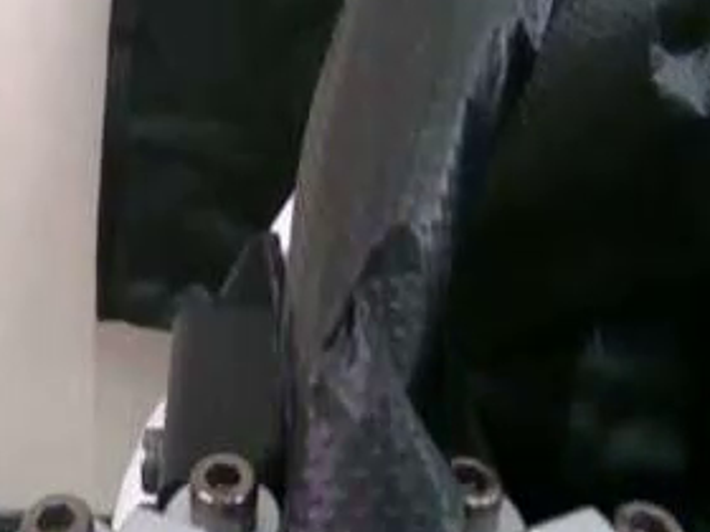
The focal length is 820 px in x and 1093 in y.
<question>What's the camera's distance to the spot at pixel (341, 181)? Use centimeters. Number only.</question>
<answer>10.6</answer>
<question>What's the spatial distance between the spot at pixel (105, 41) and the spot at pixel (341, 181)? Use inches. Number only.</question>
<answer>13.2</answer>
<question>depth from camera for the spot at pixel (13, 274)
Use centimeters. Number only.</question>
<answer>44.7</answer>
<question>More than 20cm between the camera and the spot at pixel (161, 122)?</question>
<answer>Yes</answer>
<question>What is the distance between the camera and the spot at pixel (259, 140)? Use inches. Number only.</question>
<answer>16.3</answer>
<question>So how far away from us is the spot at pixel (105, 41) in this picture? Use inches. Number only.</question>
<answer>16.0</answer>
